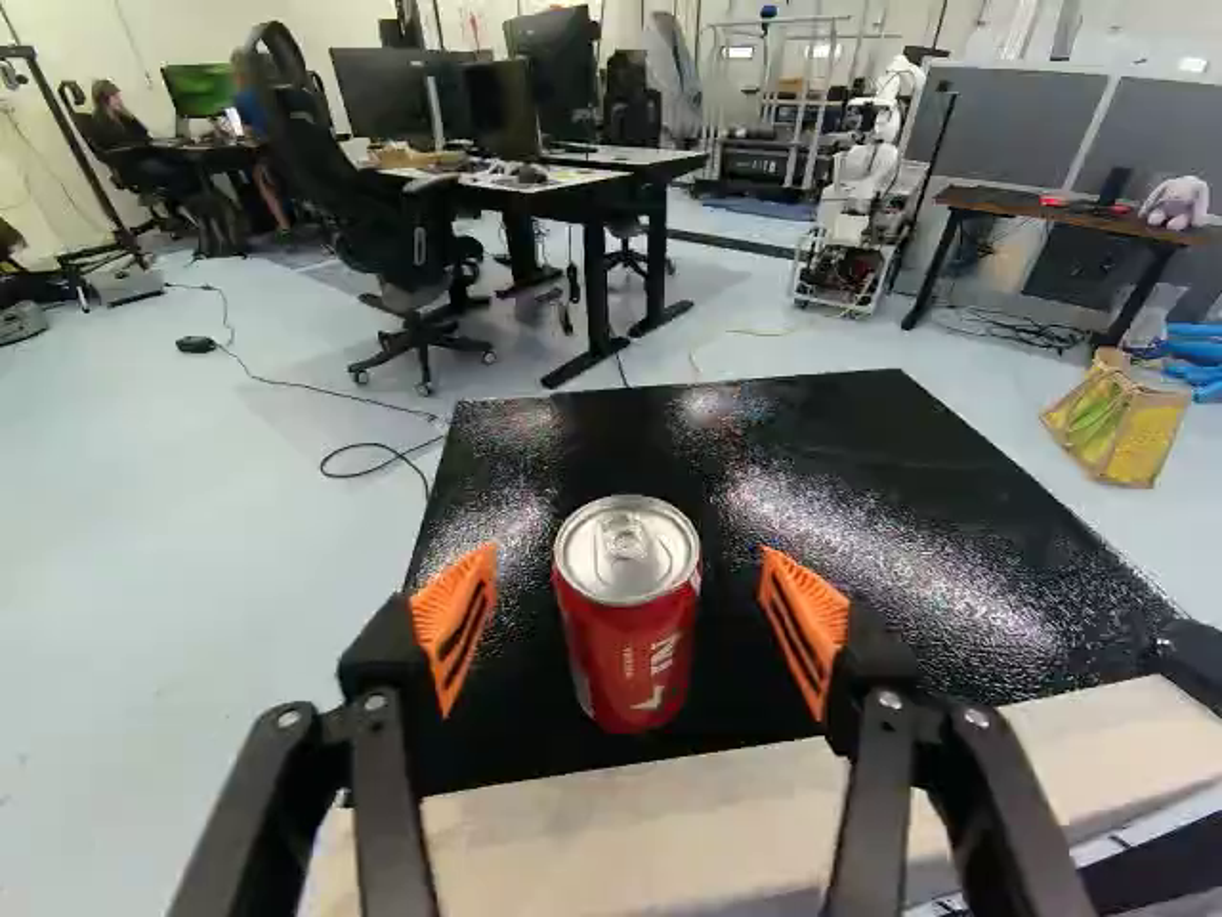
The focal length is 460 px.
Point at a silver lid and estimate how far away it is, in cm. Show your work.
Position in the image: (627, 549)
Edge pixels: (554, 550), (697, 550)
Size in pixels = 697 − 554 = 143 px
Real size ≈ 5.3 cm
Depth = focal length × real size ÷ size in pixels = 460 × 5.3 ÷ 143 = 17.0 cm
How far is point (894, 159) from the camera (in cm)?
220.8
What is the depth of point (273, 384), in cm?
205.9
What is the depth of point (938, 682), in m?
0.24
